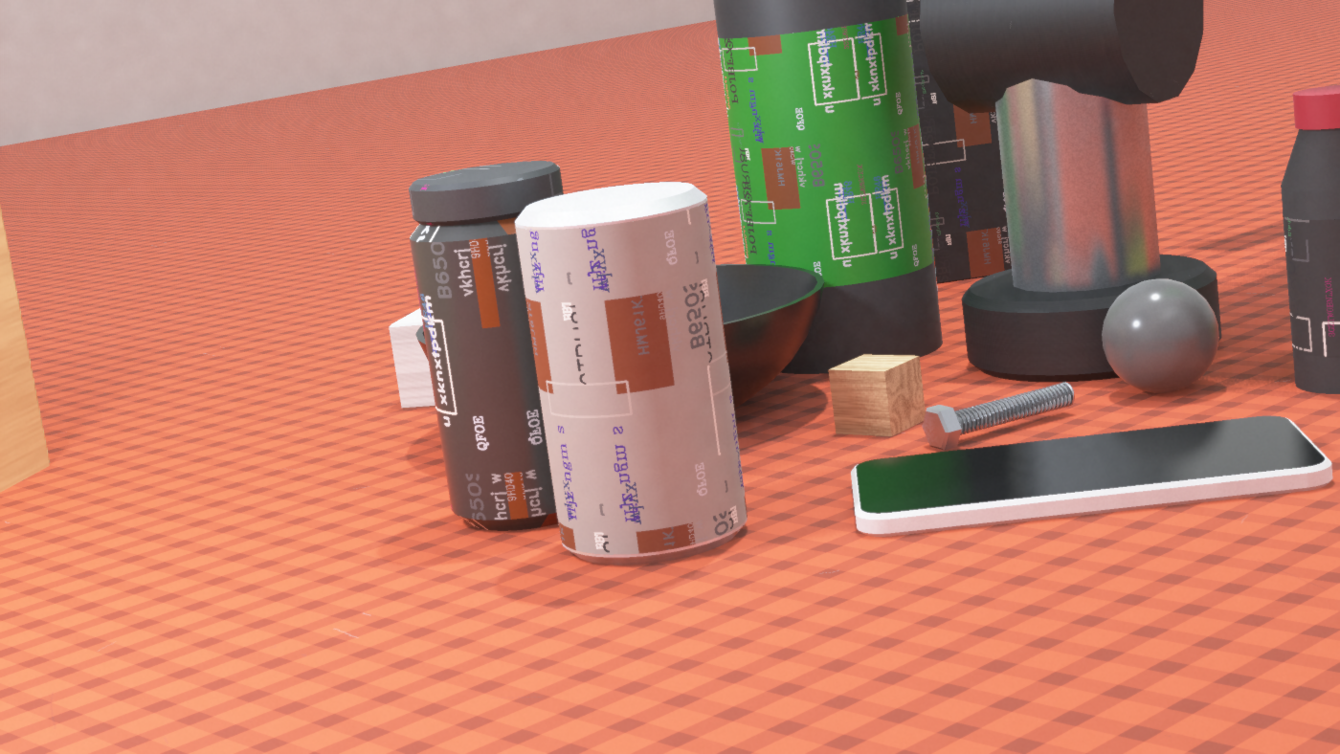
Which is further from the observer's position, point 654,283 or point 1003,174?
point 1003,174

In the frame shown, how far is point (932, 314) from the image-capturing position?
3.356 ft

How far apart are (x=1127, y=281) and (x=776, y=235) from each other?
0.530 feet

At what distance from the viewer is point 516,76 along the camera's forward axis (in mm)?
3462

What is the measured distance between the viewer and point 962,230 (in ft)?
3.90

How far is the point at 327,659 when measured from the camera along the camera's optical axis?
2.262ft

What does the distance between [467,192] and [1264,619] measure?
31.9 cm

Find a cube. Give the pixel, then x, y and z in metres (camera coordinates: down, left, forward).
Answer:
[877, 394], at (0.007, -0.082, 0.875)

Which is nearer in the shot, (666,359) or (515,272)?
(666,359)

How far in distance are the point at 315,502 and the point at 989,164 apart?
46.0cm

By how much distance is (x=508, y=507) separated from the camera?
80.3 cm

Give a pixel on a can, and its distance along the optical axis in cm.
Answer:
[633, 371], 72.9 cm

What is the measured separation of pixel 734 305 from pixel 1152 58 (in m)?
0.22

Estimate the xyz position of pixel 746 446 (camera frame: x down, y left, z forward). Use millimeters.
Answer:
(28, -31, 891)

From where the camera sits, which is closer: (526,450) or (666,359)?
(666,359)

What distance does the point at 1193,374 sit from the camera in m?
0.87

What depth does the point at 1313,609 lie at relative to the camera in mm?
618

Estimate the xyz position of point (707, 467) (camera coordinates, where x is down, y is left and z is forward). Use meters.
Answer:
(0.031, -0.013, 0.744)

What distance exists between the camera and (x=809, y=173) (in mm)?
987
